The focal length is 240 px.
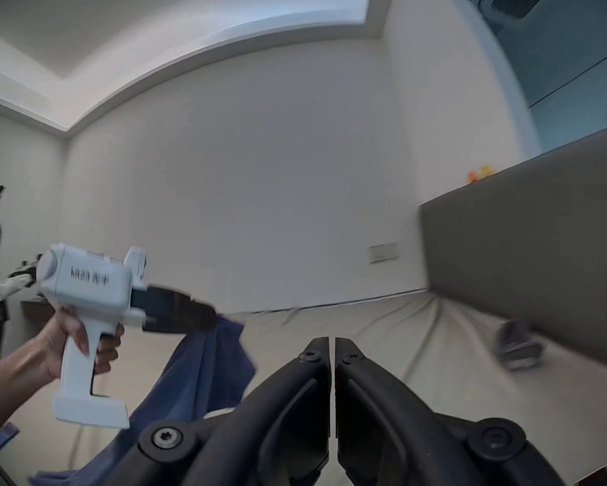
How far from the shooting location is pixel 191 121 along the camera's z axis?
56.13 inches

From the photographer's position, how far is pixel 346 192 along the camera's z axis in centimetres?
134.6

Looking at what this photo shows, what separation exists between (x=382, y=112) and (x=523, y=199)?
45.52 inches

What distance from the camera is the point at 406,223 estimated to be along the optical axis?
1.314 meters

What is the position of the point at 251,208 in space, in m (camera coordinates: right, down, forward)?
(-0.313, -0.202, 1.384)

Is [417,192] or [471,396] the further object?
[417,192]

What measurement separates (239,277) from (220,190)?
0.546 metres

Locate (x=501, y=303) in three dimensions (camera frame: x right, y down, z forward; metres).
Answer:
(0.658, 0.208, 0.581)

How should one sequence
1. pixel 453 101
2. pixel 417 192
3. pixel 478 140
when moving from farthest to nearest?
pixel 417 192, pixel 453 101, pixel 478 140

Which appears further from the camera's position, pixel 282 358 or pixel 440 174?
pixel 440 174

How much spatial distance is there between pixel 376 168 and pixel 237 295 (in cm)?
114.2

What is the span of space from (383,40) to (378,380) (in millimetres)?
2073

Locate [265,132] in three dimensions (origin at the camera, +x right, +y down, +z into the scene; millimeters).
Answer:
(-257, -701, 1387)

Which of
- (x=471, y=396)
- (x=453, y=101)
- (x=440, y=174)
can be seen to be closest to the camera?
(x=471, y=396)

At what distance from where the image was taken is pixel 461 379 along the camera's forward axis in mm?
392

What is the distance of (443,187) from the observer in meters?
1.013

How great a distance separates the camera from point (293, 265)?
1360mm

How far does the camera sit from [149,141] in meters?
1.446

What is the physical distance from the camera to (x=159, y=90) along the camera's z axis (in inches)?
57.44

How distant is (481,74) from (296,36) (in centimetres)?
139.7

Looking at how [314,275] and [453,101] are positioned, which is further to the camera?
[314,275]

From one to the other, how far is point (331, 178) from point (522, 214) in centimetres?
104.5

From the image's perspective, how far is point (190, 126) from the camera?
1.425 meters
